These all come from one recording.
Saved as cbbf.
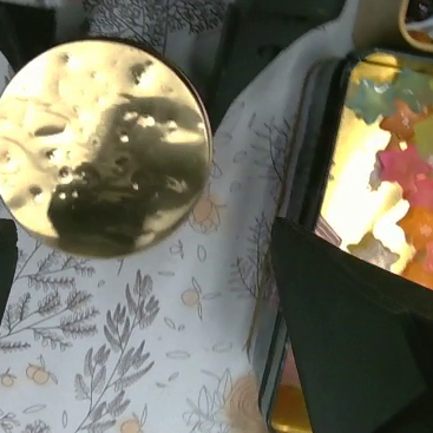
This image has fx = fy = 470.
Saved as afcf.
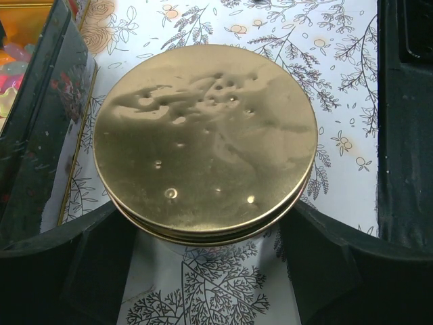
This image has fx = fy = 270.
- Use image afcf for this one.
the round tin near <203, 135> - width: 0.08 m
